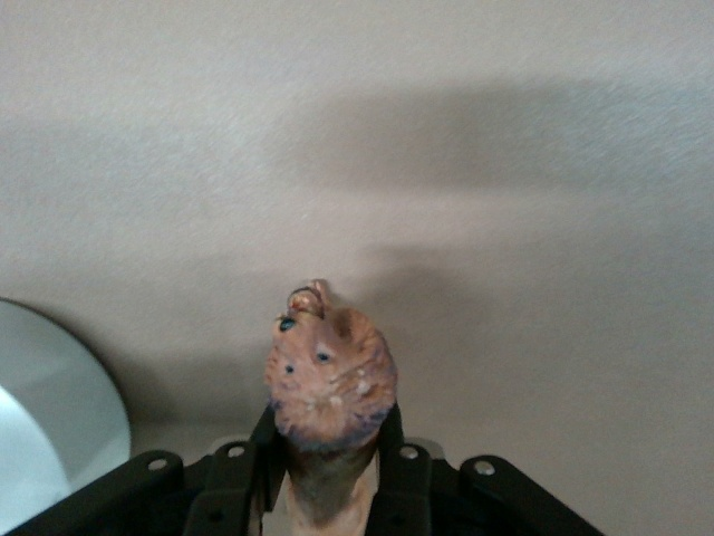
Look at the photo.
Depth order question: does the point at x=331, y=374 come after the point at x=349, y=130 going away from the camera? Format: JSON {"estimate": false}
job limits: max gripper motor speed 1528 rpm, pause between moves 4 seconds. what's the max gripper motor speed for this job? 1528 rpm
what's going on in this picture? a gripper is holding a small, painted figurine above a plain surface, with part of a round, pale object off to the left.
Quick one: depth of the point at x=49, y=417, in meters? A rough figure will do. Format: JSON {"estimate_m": 0.15}
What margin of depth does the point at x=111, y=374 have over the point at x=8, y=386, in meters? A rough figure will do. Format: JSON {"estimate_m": 0.04}
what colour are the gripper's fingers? black
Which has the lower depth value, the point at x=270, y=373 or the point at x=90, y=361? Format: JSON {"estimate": "point at x=270, y=373"}
